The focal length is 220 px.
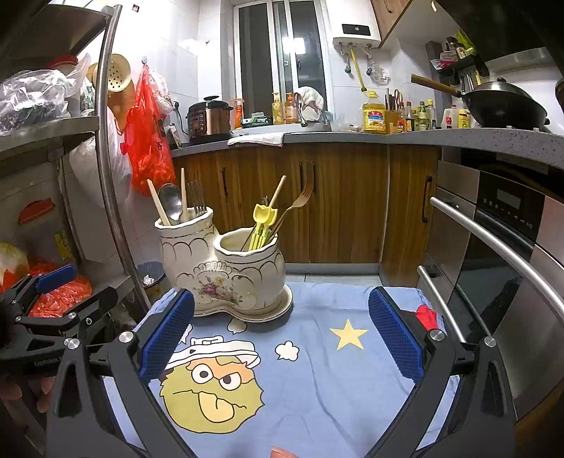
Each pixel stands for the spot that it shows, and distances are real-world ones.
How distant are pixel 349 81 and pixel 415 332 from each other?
167.4 cm

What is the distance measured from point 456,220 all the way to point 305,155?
765 millimetres

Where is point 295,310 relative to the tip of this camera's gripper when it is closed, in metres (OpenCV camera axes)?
(0.023, 0.079, 0.172)

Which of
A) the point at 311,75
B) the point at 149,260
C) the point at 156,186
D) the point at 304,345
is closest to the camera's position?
the point at 304,345

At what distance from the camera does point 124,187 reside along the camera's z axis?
689 mm

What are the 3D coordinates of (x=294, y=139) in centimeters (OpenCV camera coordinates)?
(6.9, -42.7, 94.3)

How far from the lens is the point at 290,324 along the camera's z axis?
0.281 m

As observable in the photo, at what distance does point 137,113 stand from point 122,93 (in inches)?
9.36

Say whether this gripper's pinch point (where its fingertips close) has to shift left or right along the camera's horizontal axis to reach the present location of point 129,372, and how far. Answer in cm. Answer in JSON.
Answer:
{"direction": "left", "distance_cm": 5.0}

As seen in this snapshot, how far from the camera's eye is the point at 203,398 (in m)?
0.174

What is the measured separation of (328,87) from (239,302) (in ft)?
5.690

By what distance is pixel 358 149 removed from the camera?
929 mm

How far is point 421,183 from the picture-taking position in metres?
0.589

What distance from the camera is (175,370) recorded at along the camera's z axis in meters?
0.205

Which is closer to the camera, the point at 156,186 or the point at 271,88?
the point at 156,186

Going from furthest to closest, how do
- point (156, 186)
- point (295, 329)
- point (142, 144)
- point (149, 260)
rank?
point (149, 260) > point (156, 186) > point (142, 144) > point (295, 329)

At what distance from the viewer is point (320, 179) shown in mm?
1023

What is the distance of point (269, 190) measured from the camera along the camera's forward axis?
3.566ft

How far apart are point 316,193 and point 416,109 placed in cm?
85.0

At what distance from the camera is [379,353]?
21.3cm

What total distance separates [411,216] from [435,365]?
78.4 centimetres

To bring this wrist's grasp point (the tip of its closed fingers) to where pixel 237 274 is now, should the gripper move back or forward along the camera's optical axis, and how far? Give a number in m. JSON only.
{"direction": "forward", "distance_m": 0.117}

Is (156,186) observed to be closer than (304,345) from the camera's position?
No

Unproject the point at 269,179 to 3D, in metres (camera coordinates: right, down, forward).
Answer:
(-0.047, -0.258, 1.066)

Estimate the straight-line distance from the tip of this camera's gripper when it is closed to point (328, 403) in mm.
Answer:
150

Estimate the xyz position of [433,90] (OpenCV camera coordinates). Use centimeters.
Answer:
(100.4, -91.9, 91.9)

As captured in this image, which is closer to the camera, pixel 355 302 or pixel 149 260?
pixel 355 302
